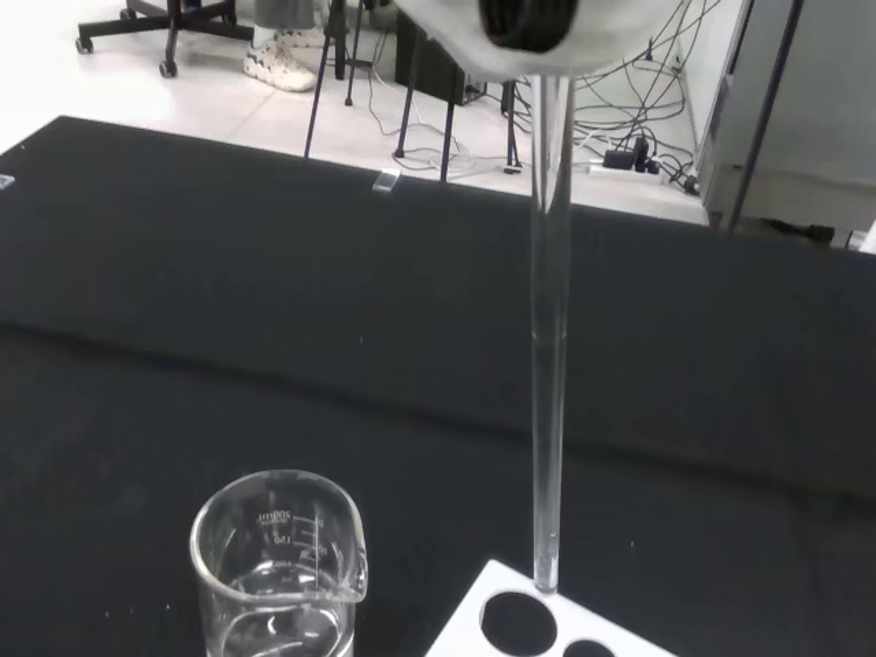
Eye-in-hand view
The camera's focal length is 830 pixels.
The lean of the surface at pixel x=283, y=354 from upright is 90 degrees.
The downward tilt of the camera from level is 36 degrees.
